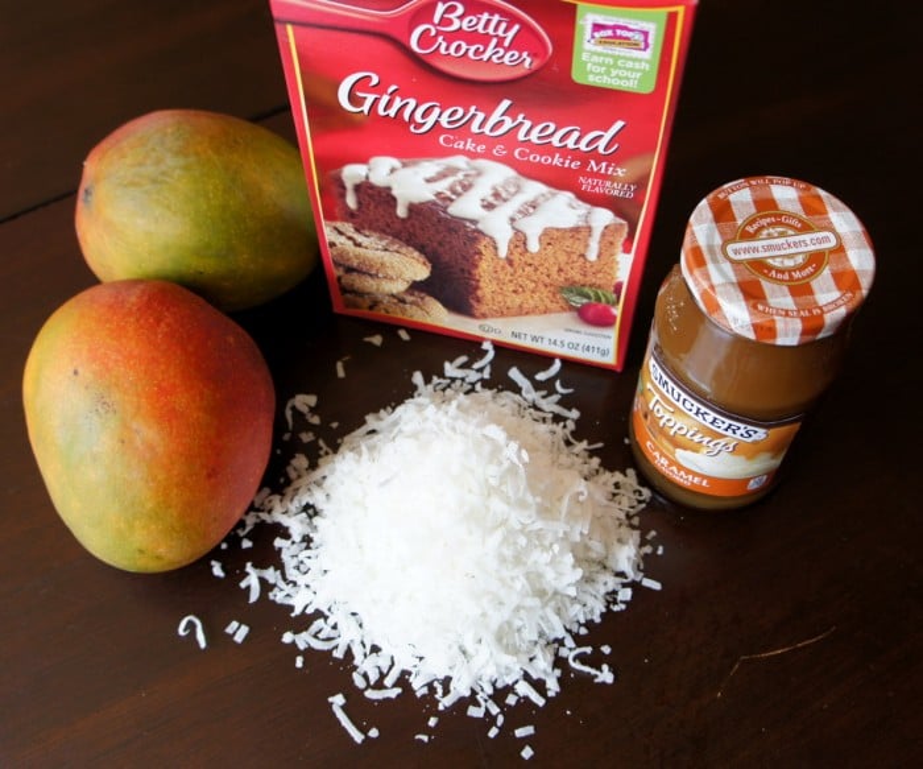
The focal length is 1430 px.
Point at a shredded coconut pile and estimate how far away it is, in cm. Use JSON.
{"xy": [455, 538], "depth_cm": 53.4}
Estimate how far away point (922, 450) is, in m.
0.580
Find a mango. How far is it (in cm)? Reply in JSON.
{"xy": [147, 422], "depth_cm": 51.5}
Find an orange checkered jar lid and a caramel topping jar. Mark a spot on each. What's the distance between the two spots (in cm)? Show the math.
Orange checkered jar lid: at (777, 260), depth ≈ 49.1 cm
Caramel topping jar: at (745, 338), depth ≈ 48.9 cm
Gap across the image ≈ 2.9 cm
Depth gap = 49.1 − 48.9 = 0.2 cm
Total distance = √(gap across the image² + depth gap²) = √(2.9² + 0.2²) = 2.9 cm
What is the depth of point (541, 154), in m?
0.534
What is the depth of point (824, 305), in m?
0.480
